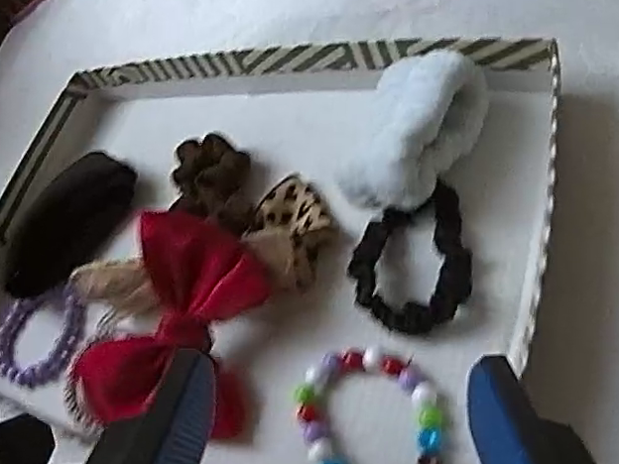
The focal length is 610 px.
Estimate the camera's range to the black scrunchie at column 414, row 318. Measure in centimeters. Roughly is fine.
24 cm

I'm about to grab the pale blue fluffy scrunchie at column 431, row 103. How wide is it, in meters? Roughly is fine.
0.05 m

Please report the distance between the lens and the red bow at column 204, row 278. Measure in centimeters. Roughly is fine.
26 cm

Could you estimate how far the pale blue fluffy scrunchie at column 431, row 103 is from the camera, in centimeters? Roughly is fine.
26 cm

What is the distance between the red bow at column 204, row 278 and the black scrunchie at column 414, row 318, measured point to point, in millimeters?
92 mm

